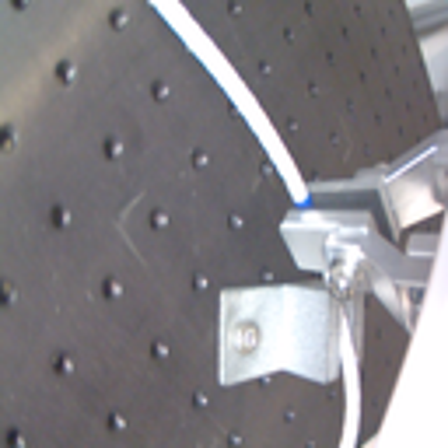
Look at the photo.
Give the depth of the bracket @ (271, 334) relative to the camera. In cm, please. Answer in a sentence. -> The distance from the camera to the bracket @ (271, 334) is 15.7 centimeters.
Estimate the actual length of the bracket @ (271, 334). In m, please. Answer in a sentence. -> Based on the photo, the length of the bracket @ (271, 334) is estimated at 0.047 meters.
